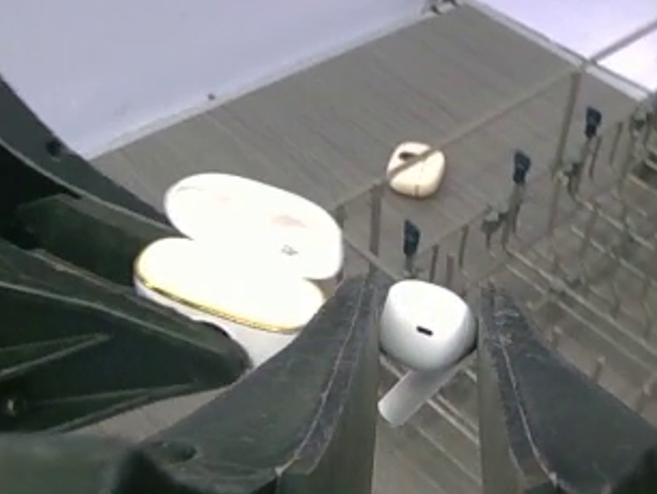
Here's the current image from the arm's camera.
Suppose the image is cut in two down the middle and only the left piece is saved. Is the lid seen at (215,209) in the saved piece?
yes

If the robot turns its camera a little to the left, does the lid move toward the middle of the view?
yes

